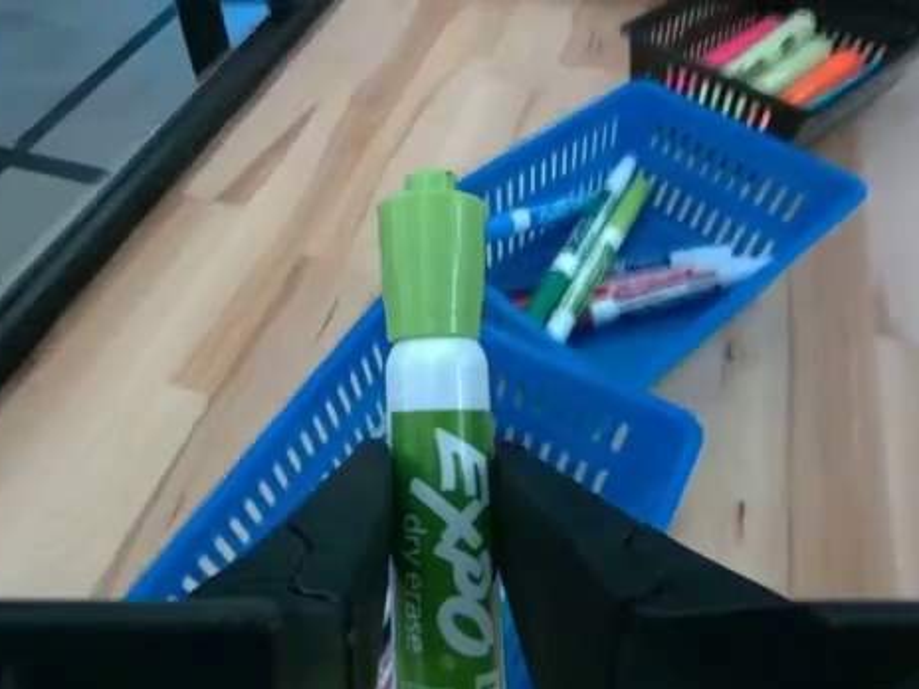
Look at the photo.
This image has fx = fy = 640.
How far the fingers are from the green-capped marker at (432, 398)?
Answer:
That's about 2.0 cm.
